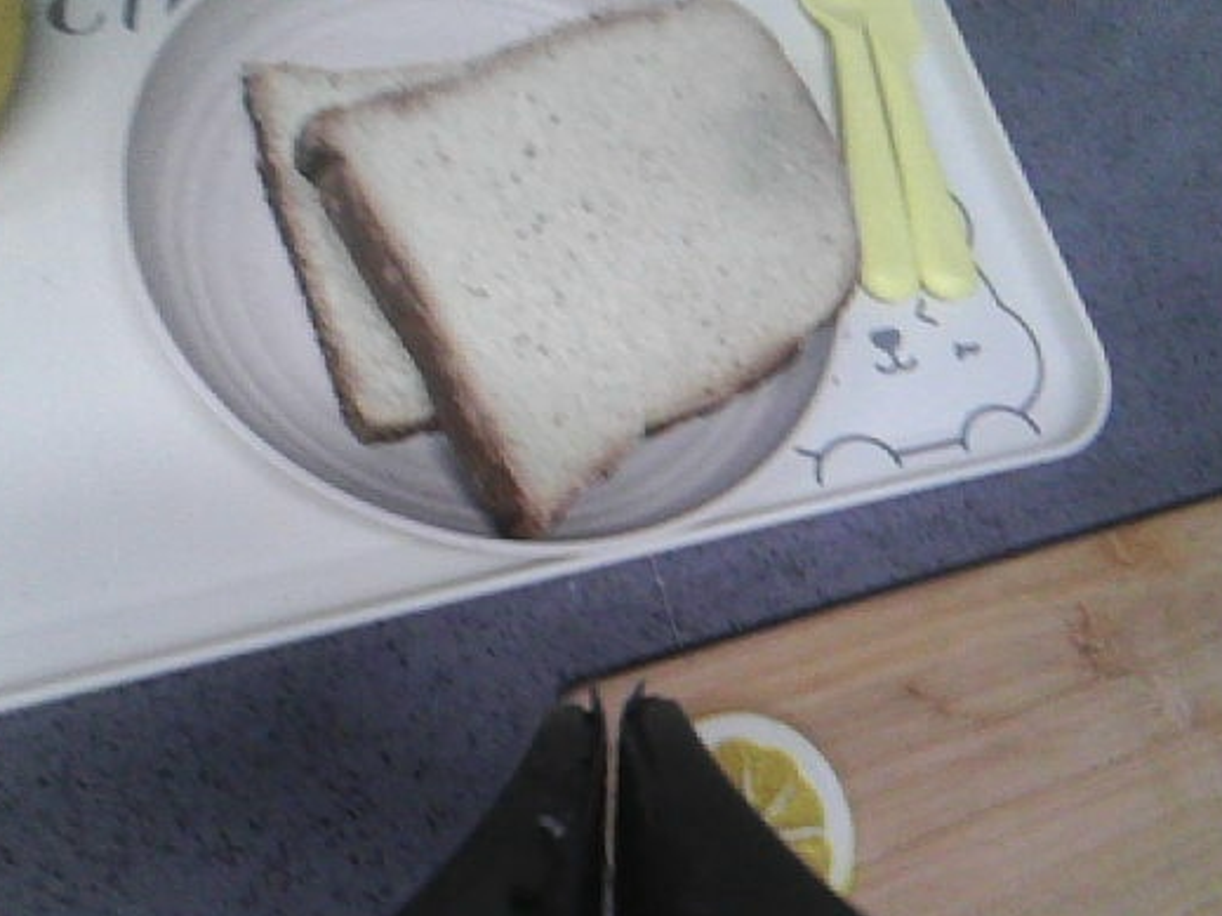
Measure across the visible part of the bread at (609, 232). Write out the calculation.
Real size ~ 10.1 cm
Endpoints: (509, 49), (706, 408)
Size in pixels = sqrt((706 - 509)**2 + (408 - 49)**2) = 409 px
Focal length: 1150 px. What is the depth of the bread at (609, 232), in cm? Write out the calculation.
Distance from the camera = focal length * real size / size in pixels = 1150 * 10.1 / 409 = 28.4 cm
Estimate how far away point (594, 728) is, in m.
0.115
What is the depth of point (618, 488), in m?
0.310
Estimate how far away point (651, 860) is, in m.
0.091
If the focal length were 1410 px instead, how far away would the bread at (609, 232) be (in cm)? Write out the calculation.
Distance from the camera = focal length * real size / size in pixels = 1410 * 10.1 / 409 = 34.8 cm
